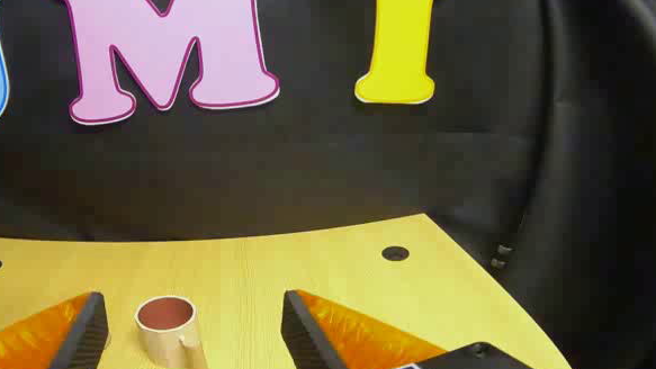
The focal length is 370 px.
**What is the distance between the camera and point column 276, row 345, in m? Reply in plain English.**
Measured from the camera, point column 276, row 345 is 0.458 metres away.

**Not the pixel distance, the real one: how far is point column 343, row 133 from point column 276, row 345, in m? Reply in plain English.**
The distance from point column 343, row 133 to point column 276, row 345 is 0.419 metres.

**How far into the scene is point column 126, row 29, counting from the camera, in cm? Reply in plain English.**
The z-distance from the camera to point column 126, row 29 is 44.7 centimetres.

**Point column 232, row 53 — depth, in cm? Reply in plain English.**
The depth of point column 232, row 53 is 52.9 centimetres.

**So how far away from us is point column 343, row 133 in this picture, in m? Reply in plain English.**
From where the picture was taken, point column 343, row 133 is about 0.664 metres away.

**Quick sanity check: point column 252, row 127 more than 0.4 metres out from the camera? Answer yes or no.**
Yes.

